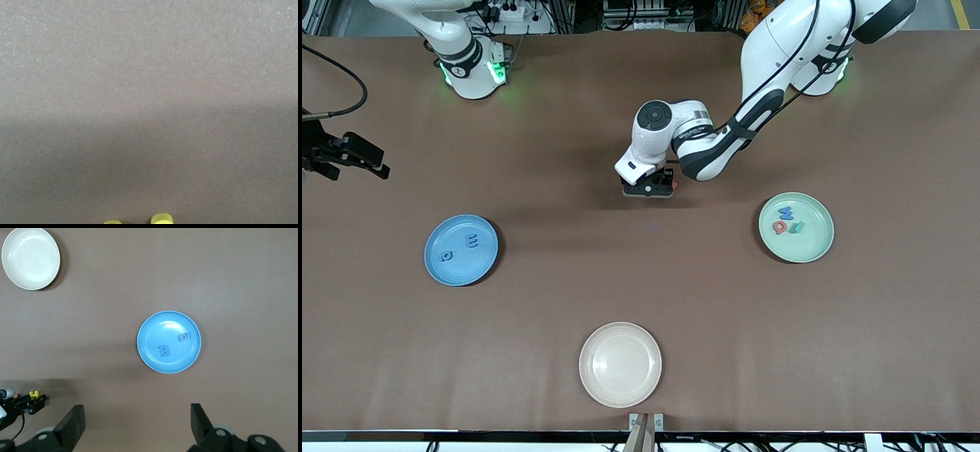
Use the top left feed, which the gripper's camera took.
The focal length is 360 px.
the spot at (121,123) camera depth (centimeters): 13.7
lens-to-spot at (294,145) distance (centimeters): 13.5
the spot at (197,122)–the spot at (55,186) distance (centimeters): 6.1
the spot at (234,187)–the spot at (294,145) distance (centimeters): 3.0
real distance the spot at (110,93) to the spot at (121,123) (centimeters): 1.2
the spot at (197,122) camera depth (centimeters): 13.6
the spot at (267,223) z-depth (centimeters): 13.9
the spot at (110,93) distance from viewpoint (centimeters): 13.7
